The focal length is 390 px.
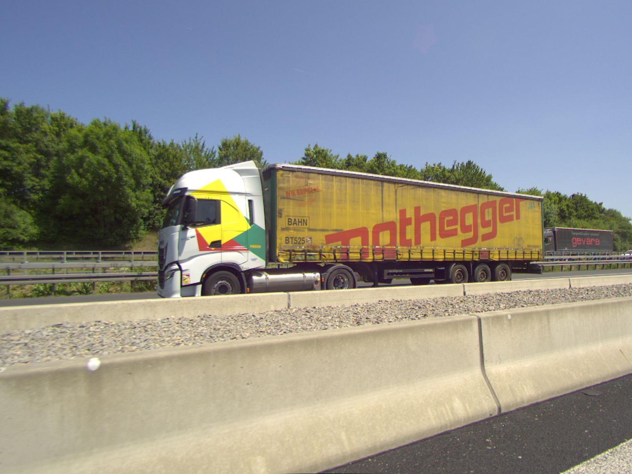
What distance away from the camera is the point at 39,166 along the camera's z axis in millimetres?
33730

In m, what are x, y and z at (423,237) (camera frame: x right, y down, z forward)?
(4.02, 0.02, 14.35)

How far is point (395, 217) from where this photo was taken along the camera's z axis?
1369 cm

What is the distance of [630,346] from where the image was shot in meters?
4.78

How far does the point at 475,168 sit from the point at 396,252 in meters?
54.2

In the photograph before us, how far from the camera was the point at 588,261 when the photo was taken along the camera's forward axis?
1459 inches

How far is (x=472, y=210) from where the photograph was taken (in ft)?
51.5

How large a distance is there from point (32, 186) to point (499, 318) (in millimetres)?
40464

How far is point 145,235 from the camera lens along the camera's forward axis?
3723cm

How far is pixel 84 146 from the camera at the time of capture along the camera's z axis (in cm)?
3174

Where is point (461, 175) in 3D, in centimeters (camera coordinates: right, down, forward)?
(2390, -955, 6269)

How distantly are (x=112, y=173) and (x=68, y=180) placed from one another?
3.07m

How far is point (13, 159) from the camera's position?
33.7 m

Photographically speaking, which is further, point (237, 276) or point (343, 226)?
point (343, 226)

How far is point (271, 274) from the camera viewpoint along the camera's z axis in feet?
37.3

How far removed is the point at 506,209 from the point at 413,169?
129 feet

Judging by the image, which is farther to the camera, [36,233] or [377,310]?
[36,233]

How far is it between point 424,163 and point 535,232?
1723 inches

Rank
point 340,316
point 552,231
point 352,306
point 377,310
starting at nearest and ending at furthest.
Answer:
1. point 340,316
2. point 377,310
3. point 352,306
4. point 552,231

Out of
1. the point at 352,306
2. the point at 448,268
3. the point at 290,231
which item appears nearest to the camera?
the point at 352,306

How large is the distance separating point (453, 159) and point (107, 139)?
47695 millimetres

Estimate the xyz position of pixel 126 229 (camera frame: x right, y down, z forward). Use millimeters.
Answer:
(-17005, -662, 35791)

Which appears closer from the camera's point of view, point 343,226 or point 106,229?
point 343,226
